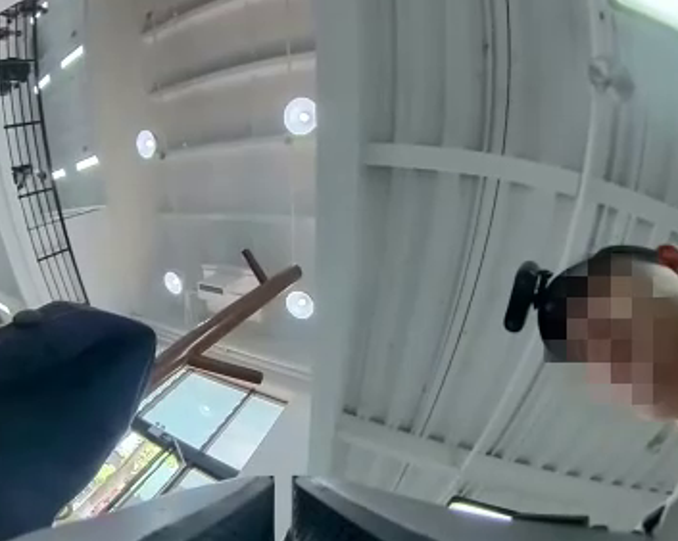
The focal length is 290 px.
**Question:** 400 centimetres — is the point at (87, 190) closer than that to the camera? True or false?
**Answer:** False.

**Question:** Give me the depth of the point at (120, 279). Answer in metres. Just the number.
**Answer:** 5.821

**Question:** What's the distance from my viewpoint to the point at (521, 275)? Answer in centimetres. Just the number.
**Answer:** 37.0

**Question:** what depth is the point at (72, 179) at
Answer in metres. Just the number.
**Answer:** 4.951

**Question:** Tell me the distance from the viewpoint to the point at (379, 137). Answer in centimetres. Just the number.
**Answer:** 153.2

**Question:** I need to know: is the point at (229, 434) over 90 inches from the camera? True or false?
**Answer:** True.

